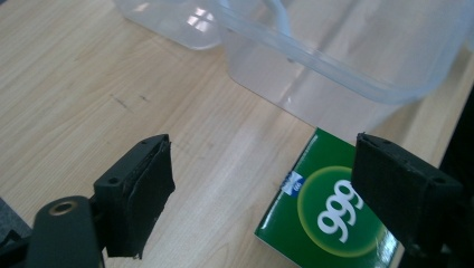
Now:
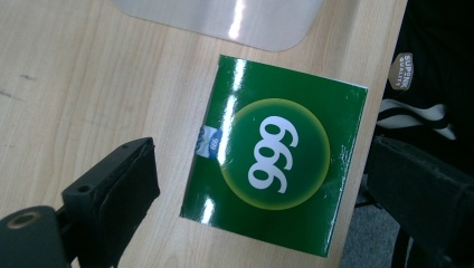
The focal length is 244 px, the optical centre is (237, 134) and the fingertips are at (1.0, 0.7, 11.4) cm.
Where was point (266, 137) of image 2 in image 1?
[338, 194]
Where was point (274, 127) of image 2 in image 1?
[345, 189]
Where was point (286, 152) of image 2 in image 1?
[351, 210]
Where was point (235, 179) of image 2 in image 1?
[306, 218]
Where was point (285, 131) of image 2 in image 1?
[354, 194]
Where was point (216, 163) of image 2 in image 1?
[295, 201]
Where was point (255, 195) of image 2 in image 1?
[319, 236]
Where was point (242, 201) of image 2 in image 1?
[307, 238]
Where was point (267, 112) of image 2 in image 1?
[343, 176]
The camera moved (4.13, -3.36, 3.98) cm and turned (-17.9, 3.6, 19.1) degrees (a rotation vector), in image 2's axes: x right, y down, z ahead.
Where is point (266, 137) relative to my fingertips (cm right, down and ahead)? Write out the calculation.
Match in image 1: (338, 194)
Lens distortion: small
Corrected for the turn = (338, 194) rotated by (17.9, -3.6, -19.1) degrees = (321, 85)
Disparity in x = 321 - 266 = 55 px
Pixels from centre = 321 - 237 = 84 px
Depth = (focal length * move right - pixels from centre * move ahead) / disparity = (244 * 4.13 - 84 * 3.98) / 55 = (1007.72 - 334.32) / 55 = 673.4 / 55 = 12.2 cm
Right of the camera = (x - centre x) * depth / focal length = (266 - 237) * 12.2 / 244 = 1.4 cm
Down from the camera = (y - centre y) * depth / focal length = (137 - 134) * 12.2 / 244 = 0.1 cm
From the fingertips = (right, down, depth) - fingertips = (1.4, 0.1, 12.2) - (1.0, 0.7, 11.4) = (0.4, -0.6, 0.8) cm
Would the fingertips close on that exact spot? maybe
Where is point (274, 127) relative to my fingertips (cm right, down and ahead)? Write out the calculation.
Match in image 1: (345, 189)
Lens distortion: small
Corrected for the turn = (345, 189) rotated by (17.9, -3.6, -19.1) degrees = (327, 78)
Disparity in x = 327 - 274 = 53 px
Pixels from centre = 327 - 237 = 90 px
Depth = (focal length * move right - pixels from centre * move ahead) / disparity = (244 * 4.13 - 90 * 3.98) / 53 = (1007.72 - 358.2) / 53 = 649.52 / 53 = 12.3 cm
Right of the camera = (x - centre x) * depth / focal length = (274 - 237) * 12.3 / 244 = 1.9 cm
Down from the camera = (y - centre y) * depth / focal length = (127 - 134) * 12.3 / 244 = -0.4 cm
From the fingertips = (right, down, depth) - fingertips = (1.9, -0.4, 12.3) - (1.0, 0.7, 11.4) = (0.9, -1.1, 0.9) cm
Would the fingertips close on that exact spot? maybe
